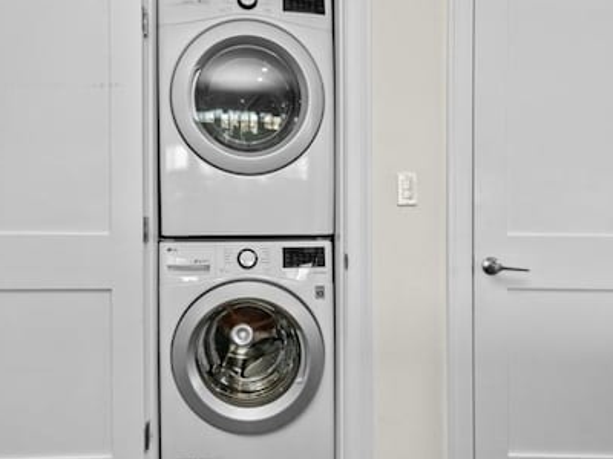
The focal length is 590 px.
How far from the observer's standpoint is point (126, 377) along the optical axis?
6.15 ft

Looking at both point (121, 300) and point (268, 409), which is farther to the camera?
point (268, 409)

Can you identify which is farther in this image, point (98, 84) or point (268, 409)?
point (268, 409)

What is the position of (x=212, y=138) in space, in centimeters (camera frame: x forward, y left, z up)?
(213, 35, 34)

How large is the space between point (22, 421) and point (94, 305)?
442 millimetres

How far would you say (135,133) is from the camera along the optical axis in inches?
72.7

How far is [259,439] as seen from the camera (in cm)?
219

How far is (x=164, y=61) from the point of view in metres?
2.08

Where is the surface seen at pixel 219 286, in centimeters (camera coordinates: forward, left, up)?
(214, 32, -21)

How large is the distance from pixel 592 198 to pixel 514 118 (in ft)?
1.22

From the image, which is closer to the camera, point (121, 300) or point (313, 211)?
point (121, 300)

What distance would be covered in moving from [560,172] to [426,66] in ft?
1.86

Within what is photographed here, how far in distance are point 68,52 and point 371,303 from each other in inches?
51.4

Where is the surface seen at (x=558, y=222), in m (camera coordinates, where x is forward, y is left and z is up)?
(2.08, -0.84, 0.03)

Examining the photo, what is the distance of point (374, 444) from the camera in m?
2.05

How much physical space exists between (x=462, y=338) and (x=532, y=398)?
0.31 meters

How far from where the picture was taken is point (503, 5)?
2027 mm

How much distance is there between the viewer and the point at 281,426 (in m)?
2.19

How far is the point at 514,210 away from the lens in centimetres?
207

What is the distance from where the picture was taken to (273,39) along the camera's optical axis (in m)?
2.14

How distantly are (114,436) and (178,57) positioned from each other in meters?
1.34
